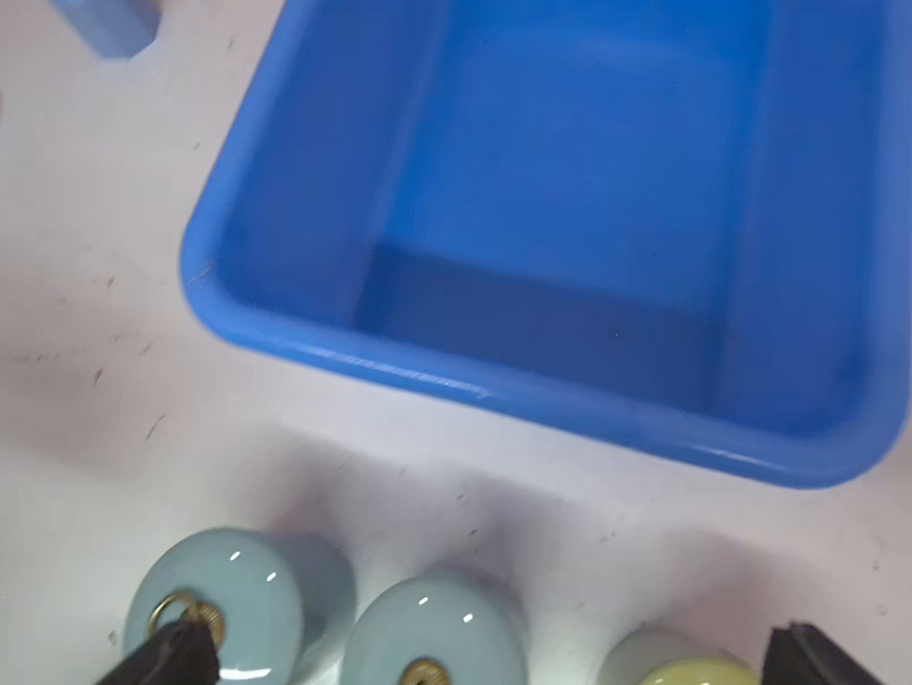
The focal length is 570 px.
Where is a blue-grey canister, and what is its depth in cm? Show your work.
Location: (256, 599)
Opposite edges: (176, 545), (306, 671)
Span in the image = √((306 − 176)² + (671 − 545)²) = 181 px
Actual span ≈ 7.8 cm
Distance = focal length × actual span ÷ span in the image = 570 × 7.8 ÷ 181 = 24.6 cm
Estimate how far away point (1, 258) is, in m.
0.42
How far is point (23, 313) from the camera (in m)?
0.40
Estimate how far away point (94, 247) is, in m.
0.41
